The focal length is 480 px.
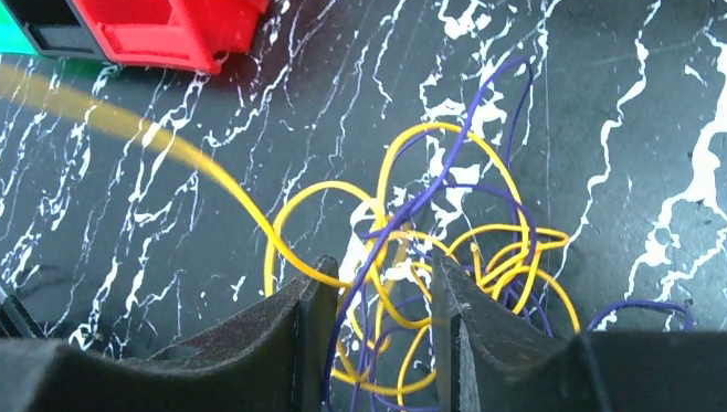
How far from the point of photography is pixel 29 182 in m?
0.479

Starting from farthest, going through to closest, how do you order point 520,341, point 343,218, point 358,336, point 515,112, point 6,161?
point 6,161
point 343,218
point 358,336
point 515,112
point 520,341

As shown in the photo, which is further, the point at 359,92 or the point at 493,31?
the point at 359,92

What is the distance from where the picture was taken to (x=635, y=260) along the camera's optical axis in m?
0.176

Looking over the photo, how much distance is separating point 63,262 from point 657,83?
17.38 inches

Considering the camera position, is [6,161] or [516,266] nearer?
[516,266]

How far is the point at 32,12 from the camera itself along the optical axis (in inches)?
16.67

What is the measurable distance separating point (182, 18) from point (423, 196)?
0.586 ft

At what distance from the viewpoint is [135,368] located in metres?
0.042

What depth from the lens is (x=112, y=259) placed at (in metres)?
0.376

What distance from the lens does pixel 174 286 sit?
1.077ft

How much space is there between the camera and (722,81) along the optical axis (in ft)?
0.561

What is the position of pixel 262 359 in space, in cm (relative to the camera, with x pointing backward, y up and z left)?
(-7.4, -2.3, 1.5)

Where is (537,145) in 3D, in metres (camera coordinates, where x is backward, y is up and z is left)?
(-0.208, 0.027, -0.078)

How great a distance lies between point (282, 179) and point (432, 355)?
13.9 centimetres

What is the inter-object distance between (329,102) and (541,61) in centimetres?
12.3

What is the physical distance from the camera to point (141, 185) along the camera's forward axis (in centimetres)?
37.3

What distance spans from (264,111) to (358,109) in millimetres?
74

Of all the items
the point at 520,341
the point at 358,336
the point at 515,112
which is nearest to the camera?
the point at 520,341

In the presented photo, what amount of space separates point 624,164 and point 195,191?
0.266m

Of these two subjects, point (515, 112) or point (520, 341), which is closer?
point (520, 341)

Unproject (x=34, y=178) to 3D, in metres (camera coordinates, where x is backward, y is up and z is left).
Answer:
(-0.475, 0.026, 0.307)

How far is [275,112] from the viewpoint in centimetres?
30.7
